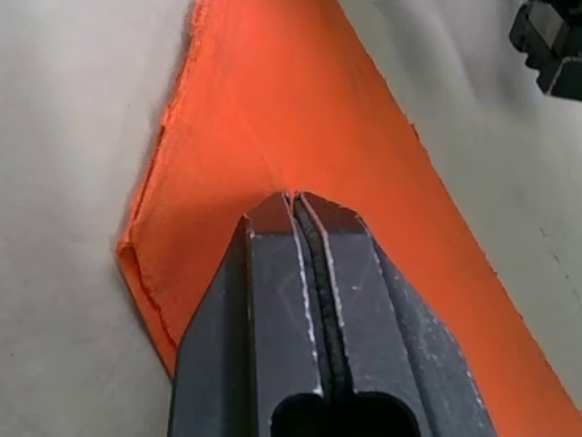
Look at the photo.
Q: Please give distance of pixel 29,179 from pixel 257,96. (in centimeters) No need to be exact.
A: ~4 cm
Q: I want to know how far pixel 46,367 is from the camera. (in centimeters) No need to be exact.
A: ~8 cm
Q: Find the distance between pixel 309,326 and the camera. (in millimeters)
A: ~67 mm
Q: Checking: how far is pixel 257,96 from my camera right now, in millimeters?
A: ~106 mm
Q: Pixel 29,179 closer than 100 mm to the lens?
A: yes
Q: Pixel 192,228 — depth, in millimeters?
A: ~89 mm
